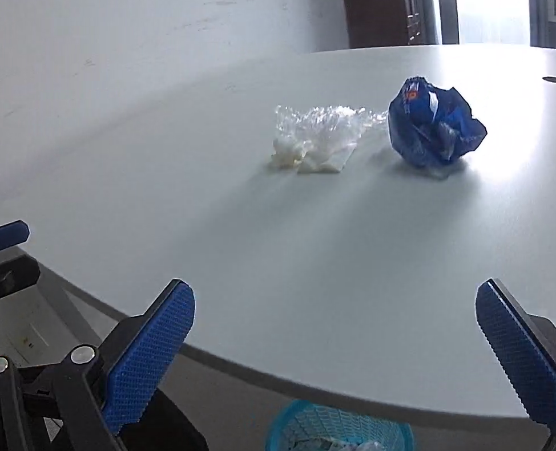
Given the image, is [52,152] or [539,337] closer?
[539,337]

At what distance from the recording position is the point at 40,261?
0.340 meters

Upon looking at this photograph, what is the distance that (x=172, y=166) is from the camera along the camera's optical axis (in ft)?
1.597

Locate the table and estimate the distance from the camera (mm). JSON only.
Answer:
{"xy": [338, 282], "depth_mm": 232}

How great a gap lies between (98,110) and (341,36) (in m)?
1.868

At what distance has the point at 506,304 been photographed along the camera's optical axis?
0.269 ft

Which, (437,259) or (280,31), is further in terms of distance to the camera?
(280,31)

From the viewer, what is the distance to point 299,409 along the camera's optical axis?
64.8 cm

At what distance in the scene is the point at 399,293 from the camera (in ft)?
0.687

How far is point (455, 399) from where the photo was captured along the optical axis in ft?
0.461

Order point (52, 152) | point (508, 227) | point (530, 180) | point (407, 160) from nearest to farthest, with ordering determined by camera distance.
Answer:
point (508, 227) → point (530, 180) → point (407, 160) → point (52, 152)

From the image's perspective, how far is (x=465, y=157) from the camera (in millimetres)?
328

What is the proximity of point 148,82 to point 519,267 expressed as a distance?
107.1cm

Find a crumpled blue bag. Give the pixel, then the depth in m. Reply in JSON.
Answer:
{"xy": [432, 134], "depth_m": 0.313}

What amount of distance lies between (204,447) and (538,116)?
689mm

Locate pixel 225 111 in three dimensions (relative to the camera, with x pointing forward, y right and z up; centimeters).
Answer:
(69.2, -11.2, 23.1)

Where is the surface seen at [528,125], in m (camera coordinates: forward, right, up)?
(0.360, 0.325, 0.126)

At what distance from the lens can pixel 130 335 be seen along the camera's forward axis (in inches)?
3.34

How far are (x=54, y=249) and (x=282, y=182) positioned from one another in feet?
0.940
